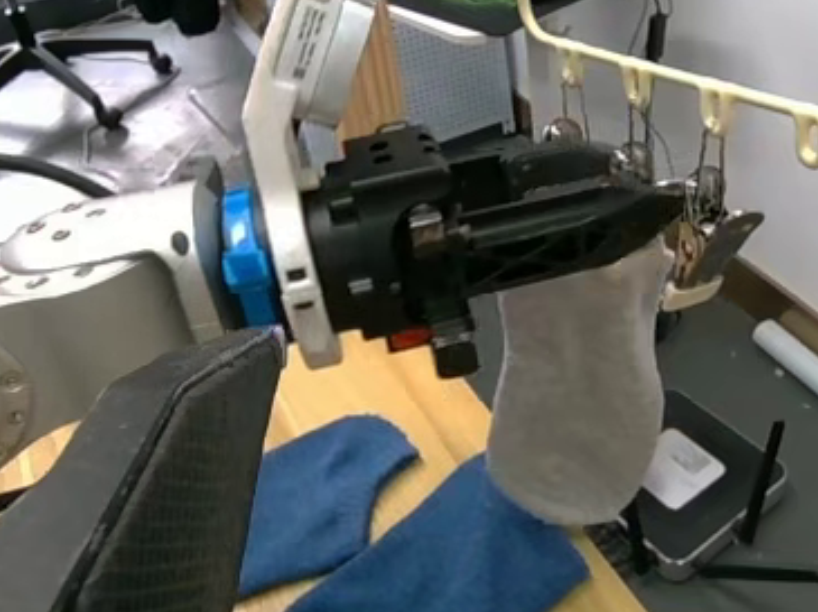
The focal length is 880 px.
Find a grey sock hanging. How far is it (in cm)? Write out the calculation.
Location: (572, 395)
Edge pixels: (498, 376), (661, 385)
Apparent size = √((661 − 498)² + (385 − 376)²) = 163 px
True size ≈ 7.1 cm
Distance = focal length × true size ÷ apparent size = 880 × 7.1 ÷ 163 = 38.3 cm
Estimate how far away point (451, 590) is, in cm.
38.4
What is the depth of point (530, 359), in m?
0.363
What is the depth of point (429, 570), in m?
0.394
